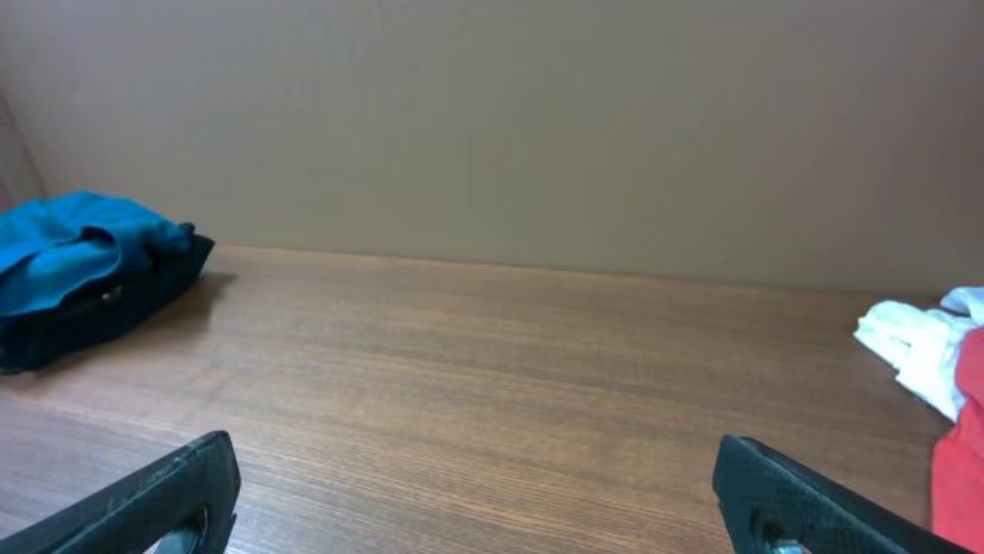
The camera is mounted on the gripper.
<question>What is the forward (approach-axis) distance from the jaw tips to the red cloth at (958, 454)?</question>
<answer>About 18.1 cm</answer>
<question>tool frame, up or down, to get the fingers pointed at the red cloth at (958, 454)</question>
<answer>Down</answer>
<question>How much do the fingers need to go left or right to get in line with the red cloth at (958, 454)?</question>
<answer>Right by 31.3 cm</answer>
